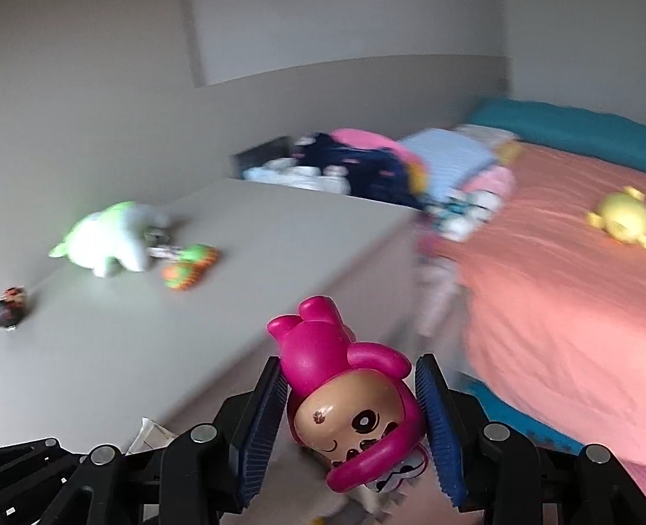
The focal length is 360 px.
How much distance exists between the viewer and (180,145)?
681 millimetres

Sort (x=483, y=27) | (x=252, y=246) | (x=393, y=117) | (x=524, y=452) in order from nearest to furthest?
(x=524, y=452) → (x=252, y=246) → (x=393, y=117) → (x=483, y=27)

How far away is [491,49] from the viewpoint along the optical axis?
5.994ft

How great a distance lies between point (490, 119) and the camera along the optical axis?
1640 mm

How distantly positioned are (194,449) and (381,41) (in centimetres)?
130.2

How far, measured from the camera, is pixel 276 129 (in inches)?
33.61

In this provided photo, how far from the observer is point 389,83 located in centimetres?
113.9

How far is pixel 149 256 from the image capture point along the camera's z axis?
18.11 inches

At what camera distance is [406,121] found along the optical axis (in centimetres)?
128.0

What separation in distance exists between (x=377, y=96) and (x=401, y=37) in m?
0.31

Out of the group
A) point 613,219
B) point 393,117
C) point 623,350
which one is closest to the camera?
point 623,350

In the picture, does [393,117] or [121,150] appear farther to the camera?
[393,117]

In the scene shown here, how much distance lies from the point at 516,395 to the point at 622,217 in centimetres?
59.6

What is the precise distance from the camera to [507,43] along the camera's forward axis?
6.809ft

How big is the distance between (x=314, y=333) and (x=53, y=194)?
65.5 cm

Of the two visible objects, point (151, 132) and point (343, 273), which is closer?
point (343, 273)

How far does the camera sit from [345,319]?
0.41 metres

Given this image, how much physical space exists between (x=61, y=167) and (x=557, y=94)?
2975mm

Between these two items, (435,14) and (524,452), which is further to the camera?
(435,14)

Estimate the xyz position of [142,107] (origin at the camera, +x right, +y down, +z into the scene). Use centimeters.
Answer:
(-36.3, -31.1, 59.1)

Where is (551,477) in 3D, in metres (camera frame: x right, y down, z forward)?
(0.050, 0.048, 0.055)

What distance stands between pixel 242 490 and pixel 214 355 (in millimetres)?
251

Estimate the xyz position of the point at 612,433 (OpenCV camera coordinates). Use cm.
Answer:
(74.2, 43.9, 60.0)
